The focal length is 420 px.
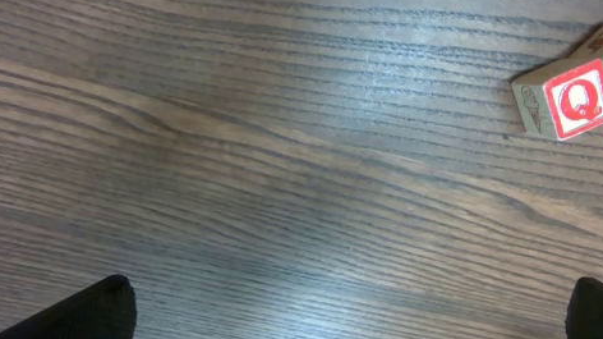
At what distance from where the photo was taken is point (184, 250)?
22.7cm

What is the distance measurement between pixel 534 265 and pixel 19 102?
0.28 m

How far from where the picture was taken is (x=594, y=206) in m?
0.22

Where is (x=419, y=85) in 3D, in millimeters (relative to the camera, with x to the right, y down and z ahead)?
(60, -43, 205)

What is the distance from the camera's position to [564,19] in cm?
19.7

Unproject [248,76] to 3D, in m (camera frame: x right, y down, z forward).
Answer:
(-0.026, -0.046, 0.206)

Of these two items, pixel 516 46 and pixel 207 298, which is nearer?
pixel 516 46

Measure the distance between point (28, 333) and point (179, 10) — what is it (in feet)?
0.53

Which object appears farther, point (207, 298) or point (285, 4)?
point (207, 298)

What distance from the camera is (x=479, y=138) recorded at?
0.694ft

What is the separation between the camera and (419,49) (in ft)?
0.66

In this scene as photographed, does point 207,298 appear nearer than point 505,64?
No

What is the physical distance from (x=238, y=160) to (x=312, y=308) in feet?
0.30

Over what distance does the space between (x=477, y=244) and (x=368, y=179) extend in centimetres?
7.3

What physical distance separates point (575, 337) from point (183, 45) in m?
0.19

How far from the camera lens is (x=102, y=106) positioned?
210 mm

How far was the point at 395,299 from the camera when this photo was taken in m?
0.23

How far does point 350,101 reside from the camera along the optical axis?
0.683 ft

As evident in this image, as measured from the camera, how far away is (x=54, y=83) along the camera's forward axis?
20.8cm

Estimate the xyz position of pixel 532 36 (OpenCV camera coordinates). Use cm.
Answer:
(11.9, -6.8, 19.9)

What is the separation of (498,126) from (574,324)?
143mm
